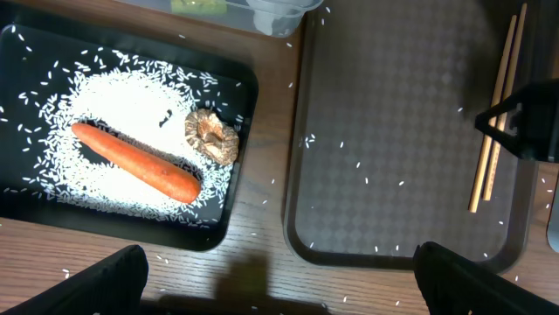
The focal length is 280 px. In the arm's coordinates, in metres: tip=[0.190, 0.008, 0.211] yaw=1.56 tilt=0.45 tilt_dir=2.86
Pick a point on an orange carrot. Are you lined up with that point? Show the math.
Orange carrot: pixel (162, 175)
Where the gripper would land: (254, 182)
Offset right in the picture ≈ -0.091 m
Offset up in the picture ≈ 0.010 m
Picture right, in the arm's axes = (cos(yaw), sin(yaw)) = (cos(1.56), sin(1.56)) = (0.011, 1.000)
Picture up, in the arm's axes = (-sin(yaw), cos(yaw)) = (-1.000, 0.011)
Move = offset right · picture right + offset up · picture up = -0.091 · (0.011, 1.000) + 0.010 · (-1.000, 0.011) = (-0.011, -0.091) m
Target = tip + move = (0.190, 0.008) + (-0.011, -0.091) = (0.179, -0.083) m
Length of the move = √((-0.011)² + (-0.091)²) = 0.092 m
Lined up (within 0.02 m)? 0.092 ≥ 0.02, so no
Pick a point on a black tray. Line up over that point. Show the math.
Black tray: pixel (58, 36)
Where the gripper would land: (254, 182)
Offset right in the picture ≈ -0.198 m
Offset up in the picture ≈ 0.147 m
Picture right, in the arm's axes = (cos(yaw), sin(yaw)) = (cos(1.56), sin(1.56)) = (0.011, 1.000)
Picture up, in the arm's axes = (-sin(yaw), cos(yaw)) = (-1.000, 0.011)
Move = offset right · picture right + offset up · picture up = -0.198 · (0.011, 1.000) + 0.147 · (-1.000, 0.011) = (-0.149, -0.196) m
Target = tip + move = (0.190, 0.008) + (-0.149, -0.196) = (0.041, -0.188) m
Length of the move = √((-0.149)² + (-0.196)²) = 0.246 m
Lined up already (within 0.02 m)? 0.246 ≥ 0.02, so no
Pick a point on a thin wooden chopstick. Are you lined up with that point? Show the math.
Thin wooden chopstick: pixel (486, 145)
Where the gripper would land: (254, 182)
Offset right in the picture ≈ 0.278 m
Offset up in the picture ≈ 0.045 m
Picture right, in the arm's axes = (cos(yaw), sin(yaw)) = (cos(1.56), sin(1.56)) = (0.011, 1.000)
Picture up, in the arm's axes = (-sin(yaw), cos(yaw)) = (-1.000, 0.011)
Move = offset right · picture right + offset up · picture up = 0.278 · (0.011, 1.000) + 0.045 · (-1.000, 0.011) = (-0.042, 0.278) m
Target = tip + move = (0.190, 0.008) + (-0.042, 0.278) = (0.148, 0.286) m
Length of the move = √((-0.042)² + 0.278²) = 0.281 m
Lined up (within 0.02 m)? 0.281 ≥ 0.02, so no
